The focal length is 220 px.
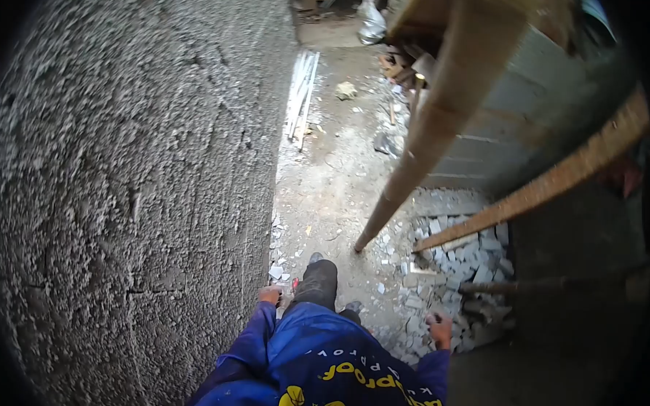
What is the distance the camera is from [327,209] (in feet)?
4.917

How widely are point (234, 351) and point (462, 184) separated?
162.3 cm

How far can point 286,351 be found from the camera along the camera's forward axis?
34.0 cm

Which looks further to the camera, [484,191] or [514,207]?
[484,191]

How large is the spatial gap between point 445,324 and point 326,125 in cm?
158.3

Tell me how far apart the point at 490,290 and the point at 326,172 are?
54.31 inches

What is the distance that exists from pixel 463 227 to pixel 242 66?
3.656ft

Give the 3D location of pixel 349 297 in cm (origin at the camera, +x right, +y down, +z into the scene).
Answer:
(16.5, 61.9, 137.5)

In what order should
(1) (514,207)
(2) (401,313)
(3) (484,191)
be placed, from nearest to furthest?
1. (1) (514,207)
2. (2) (401,313)
3. (3) (484,191)

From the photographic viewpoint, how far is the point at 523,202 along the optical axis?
0.419 meters

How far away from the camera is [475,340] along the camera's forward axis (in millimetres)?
1237

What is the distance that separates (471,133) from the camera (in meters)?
0.815

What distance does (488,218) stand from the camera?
1.948 feet

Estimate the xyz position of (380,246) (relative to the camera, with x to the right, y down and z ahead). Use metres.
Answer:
(0.359, 0.281, 1.411)

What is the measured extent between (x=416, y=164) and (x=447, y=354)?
521mm

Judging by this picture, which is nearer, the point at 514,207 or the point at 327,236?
the point at 514,207

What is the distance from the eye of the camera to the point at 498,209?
54.2cm

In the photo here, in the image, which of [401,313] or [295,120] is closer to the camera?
[401,313]

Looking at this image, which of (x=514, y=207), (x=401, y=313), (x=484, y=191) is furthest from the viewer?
(x=484, y=191)

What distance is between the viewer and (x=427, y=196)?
1476 millimetres

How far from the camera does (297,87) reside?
5.866 feet

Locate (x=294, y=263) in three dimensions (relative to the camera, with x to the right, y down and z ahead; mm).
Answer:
(-191, 386, 1385)

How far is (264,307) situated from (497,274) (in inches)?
73.99
